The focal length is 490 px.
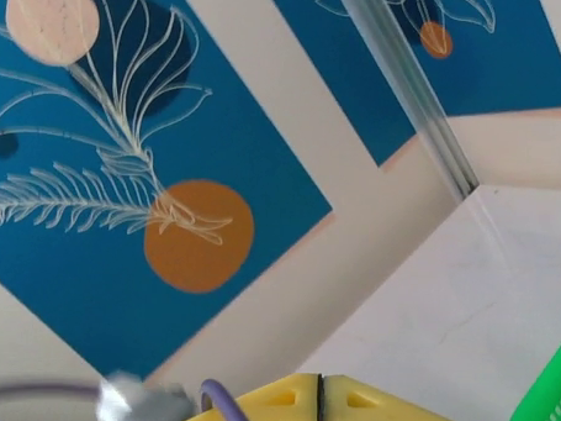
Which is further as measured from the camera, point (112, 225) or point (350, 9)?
point (350, 9)

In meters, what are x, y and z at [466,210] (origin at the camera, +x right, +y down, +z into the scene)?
(0.309, 0.000, 0.783)

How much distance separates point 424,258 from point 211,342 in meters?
0.35

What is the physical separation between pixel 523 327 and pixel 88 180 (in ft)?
1.84

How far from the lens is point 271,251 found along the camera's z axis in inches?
29.43

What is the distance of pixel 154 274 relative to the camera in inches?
26.87

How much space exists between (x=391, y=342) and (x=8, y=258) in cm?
49.8

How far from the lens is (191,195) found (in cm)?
69.2

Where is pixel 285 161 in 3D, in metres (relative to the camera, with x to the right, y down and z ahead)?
(0.009, -0.075, 0.741)

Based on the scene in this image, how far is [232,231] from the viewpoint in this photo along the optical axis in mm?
719

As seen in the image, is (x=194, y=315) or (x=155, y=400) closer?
(x=155, y=400)

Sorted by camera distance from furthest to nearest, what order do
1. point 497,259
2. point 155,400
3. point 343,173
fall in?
point 343,173
point 497,259
point 155,400

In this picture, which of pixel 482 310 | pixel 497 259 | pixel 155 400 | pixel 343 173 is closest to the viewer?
pixel 155 400

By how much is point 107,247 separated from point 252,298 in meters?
0.22

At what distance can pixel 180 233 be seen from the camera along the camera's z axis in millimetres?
691

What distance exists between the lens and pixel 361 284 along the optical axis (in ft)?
2.68

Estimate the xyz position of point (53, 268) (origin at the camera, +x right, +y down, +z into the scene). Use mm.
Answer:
(-287, 74, 634)

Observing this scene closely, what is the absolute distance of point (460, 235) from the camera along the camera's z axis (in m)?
0.74

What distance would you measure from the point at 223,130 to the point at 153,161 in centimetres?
10.7

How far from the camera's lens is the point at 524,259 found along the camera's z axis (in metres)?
0.61

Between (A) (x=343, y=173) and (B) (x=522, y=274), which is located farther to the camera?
(A) (x=343, y=173)

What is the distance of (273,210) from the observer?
0.74 meters

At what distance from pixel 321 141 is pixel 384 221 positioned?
0.18 meters
